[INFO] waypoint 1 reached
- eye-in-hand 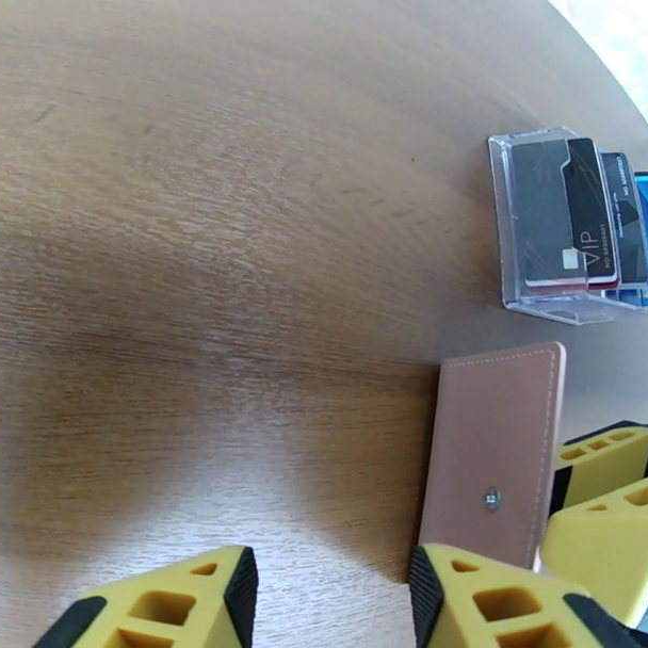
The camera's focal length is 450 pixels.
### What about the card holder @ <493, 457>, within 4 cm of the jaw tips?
No

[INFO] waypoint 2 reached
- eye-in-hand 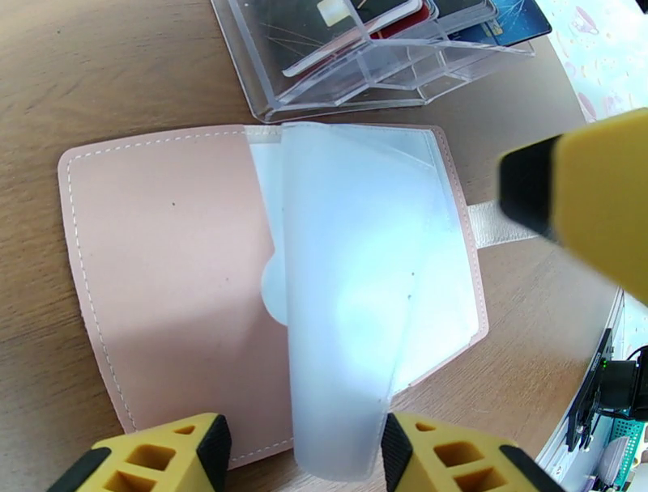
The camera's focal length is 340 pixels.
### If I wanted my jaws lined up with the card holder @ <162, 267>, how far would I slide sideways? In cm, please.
left by 4.3

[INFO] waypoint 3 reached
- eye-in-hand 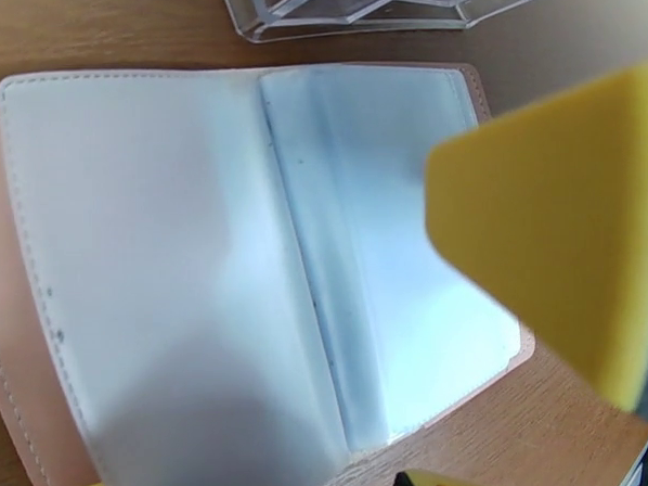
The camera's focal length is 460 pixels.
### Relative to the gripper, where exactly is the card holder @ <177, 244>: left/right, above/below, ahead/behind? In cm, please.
left by 2.3, up by 4.7, forward by 2.0

